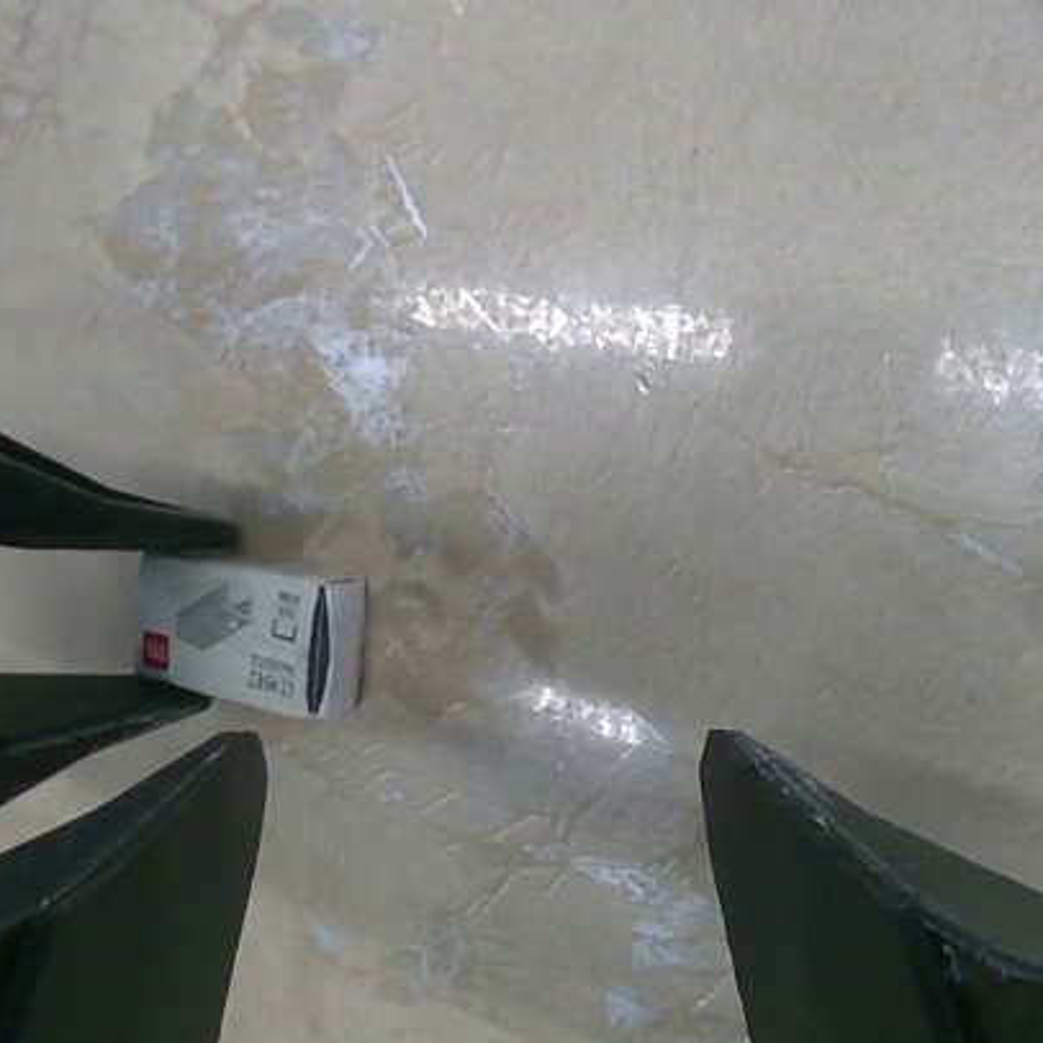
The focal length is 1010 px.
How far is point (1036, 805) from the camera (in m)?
0.17
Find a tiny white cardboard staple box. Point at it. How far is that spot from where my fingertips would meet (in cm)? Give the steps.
Where the fingertips would meet: at (478, 754), depth ≈ 14.9 cm
Tiny white cardboard staple box: at (237, 630), depth ≈ 22.3 cm
Forward = object depth - fingertip depth = 22.3 - 14.9 = 7.4 cm
Right of the fingertips ≈ -5.4 cm
Down from the fingertips ≈ -1.8 cm
Total distance = √(forward² + right² + down²) = √(7.4² + (-5.4)² + (-1.8)²) = 9.3 cm
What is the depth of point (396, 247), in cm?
21.5
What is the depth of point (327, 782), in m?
0.24
